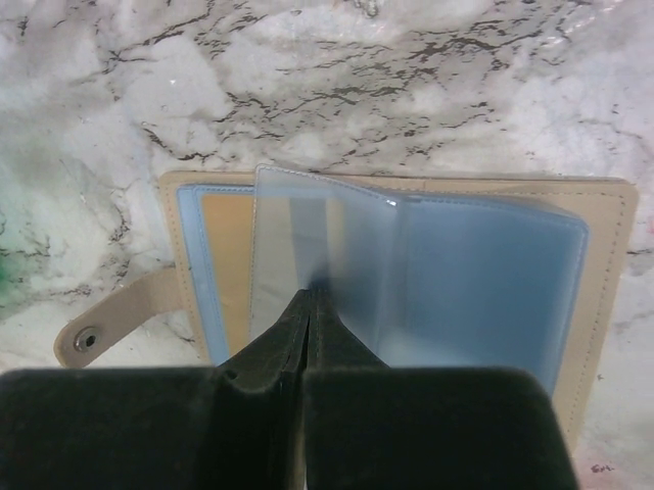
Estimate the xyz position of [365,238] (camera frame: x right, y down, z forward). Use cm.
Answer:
(1.2, -0.3, 13.8)

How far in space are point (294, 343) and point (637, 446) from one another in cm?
13.9

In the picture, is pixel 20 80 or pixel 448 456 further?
pixel 20 80

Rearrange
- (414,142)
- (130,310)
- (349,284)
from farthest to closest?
(130,310)
(349,284)
(414,142)

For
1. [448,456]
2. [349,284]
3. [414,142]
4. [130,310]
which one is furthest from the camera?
[130,310]

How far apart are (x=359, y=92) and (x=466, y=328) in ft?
0.283

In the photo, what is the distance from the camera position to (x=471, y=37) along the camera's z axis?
10.9 centimetres

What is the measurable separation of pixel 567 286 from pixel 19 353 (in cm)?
29.9

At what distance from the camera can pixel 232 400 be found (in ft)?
0.129

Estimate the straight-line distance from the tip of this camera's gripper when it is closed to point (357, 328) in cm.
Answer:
2.0

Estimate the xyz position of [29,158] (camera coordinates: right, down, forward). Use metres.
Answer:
(-0.134, -0.039, 0.177)

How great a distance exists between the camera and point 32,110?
165 millimetres

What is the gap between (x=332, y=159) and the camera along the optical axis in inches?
5.30

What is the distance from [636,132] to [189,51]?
0.137 metres

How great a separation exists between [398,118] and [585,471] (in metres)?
0.153

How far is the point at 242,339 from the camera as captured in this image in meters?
0.179

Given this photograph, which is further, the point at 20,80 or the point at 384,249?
the point at 20,80

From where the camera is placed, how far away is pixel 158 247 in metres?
0.175

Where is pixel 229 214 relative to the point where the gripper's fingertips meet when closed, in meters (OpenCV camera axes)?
(-0.033, -0.032, 0.005)

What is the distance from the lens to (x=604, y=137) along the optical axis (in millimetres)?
109

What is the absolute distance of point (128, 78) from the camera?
0.145 m

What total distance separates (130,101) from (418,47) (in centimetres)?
10.6

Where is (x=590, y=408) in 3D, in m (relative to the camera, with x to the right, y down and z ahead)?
(0.094, 0.059, 0.144)

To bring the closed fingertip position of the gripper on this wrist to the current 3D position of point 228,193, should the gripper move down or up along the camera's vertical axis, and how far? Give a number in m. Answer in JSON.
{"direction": "up", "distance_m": 0.040}

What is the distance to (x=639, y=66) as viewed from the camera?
0.100 meters

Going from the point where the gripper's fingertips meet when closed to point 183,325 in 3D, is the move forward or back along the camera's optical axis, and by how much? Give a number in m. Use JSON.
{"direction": "forward", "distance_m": 0.042}

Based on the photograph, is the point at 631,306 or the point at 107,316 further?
the point at 107,316
